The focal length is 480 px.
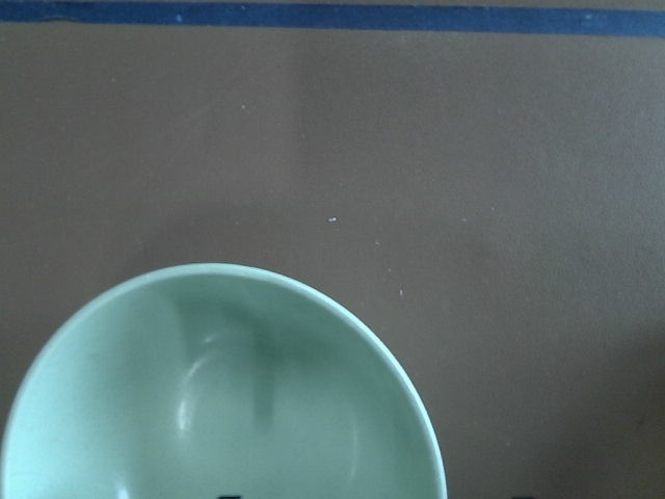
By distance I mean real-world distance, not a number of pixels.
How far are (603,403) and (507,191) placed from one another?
0.284 feet

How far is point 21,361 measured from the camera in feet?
0.667

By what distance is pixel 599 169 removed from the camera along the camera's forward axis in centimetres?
18.0

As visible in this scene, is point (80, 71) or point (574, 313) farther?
point (80, 71)

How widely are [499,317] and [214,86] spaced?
146mm

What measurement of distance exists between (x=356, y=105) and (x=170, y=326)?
11.0 cm

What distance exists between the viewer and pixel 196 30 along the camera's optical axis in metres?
0.200

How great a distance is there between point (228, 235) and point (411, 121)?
0.284 feet

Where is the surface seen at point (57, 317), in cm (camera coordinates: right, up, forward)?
(-11.7, -2.9, 20.3)

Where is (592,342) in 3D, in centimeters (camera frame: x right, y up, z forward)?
(9.7, -3.5, 17.9)

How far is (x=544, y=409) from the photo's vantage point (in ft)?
0.592

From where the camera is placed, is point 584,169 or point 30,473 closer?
point 30,473

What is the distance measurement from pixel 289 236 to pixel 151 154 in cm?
6.8

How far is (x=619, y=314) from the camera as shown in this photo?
178 millimetres

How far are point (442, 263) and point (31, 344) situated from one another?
0.174m

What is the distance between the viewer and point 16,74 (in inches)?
8.21

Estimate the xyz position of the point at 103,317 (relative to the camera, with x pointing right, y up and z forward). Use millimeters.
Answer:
(-74, -22, 154)

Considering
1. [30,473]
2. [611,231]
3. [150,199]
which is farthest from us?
[150,199]

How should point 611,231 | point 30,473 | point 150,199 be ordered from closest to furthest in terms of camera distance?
point 30,473 → point 611,231 → point 150,199

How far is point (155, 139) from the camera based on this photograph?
0.200 meters

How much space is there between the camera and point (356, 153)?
0.626 ft

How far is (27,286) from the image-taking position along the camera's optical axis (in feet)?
0.671

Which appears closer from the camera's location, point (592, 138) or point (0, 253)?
point (592, 138)
